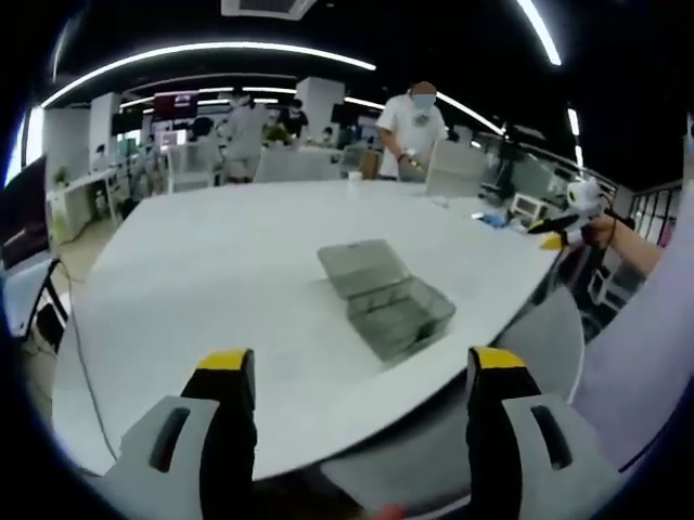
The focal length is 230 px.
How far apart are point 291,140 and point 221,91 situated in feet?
10.094

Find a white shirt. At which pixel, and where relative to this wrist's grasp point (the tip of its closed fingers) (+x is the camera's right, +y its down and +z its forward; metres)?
(411, 130), offset (0.427, -0.979, 1.441)

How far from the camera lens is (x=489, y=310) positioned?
451 mm

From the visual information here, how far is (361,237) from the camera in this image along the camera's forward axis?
690mm

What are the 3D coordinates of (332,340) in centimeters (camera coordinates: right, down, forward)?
(-3.7, 14.0, 34.3)

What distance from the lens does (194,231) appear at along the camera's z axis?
0.582 meters

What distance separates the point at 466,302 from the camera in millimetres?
469

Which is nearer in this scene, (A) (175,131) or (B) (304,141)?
(A) (175,131)

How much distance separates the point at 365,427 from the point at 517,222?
1.305m

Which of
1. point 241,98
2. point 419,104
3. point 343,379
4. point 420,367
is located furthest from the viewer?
point 241,98

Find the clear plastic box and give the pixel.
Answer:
[401,314]

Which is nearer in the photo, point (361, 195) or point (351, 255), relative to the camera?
point (351, 255)

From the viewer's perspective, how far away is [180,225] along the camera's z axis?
1.966 ft

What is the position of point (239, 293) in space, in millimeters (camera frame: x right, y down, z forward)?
(-225, 80, 400)

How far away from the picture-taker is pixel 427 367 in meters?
0.311

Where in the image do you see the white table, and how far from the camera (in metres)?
[206,271], 0.435 metres

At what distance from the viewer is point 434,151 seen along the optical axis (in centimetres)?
119.4

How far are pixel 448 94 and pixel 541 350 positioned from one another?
567.9 cm

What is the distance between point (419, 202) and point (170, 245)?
1.132 m

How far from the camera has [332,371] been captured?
0.293 metres
